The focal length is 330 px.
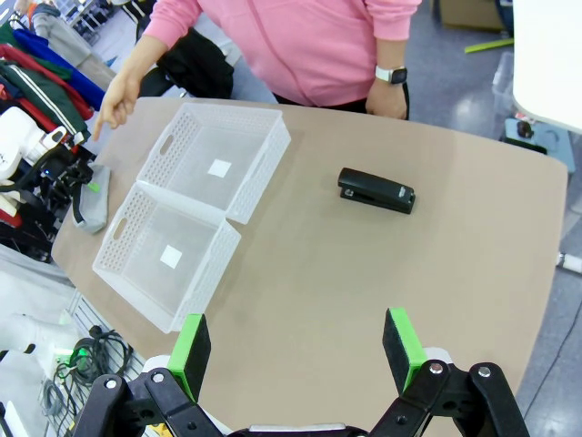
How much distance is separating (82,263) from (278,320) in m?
0.606

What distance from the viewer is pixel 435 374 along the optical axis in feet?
0.291

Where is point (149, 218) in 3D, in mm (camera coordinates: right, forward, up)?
(-321, 700, 15)

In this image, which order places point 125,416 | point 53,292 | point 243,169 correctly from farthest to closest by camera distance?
point 53,292
point 243,169
point 125,416

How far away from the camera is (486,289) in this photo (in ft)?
1.289

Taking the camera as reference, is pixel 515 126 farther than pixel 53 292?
No

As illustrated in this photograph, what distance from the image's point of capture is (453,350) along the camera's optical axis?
381 mm

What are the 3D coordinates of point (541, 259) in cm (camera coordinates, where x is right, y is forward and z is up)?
(35.4, 37.2, -4.8)

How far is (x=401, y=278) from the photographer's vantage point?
1.476 ft

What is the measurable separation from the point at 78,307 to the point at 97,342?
0.206 m

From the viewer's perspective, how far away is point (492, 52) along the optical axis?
5.116 ft

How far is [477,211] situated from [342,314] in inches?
9.97

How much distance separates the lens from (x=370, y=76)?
62.4 cm

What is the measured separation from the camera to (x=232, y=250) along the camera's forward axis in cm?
57.4

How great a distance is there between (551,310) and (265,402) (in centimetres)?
124.8

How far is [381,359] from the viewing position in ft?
1.366

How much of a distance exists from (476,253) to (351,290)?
0.192 meters

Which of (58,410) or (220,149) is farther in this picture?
(58,410)

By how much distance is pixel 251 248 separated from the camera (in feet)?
1.865

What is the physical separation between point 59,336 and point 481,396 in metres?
1.080

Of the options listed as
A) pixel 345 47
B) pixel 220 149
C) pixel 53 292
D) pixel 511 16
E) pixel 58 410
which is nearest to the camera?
pixel 345 47

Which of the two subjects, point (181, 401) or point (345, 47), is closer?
point (181, 401)

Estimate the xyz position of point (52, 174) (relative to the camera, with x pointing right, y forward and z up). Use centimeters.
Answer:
(-62.4, 69.5, 13.2)
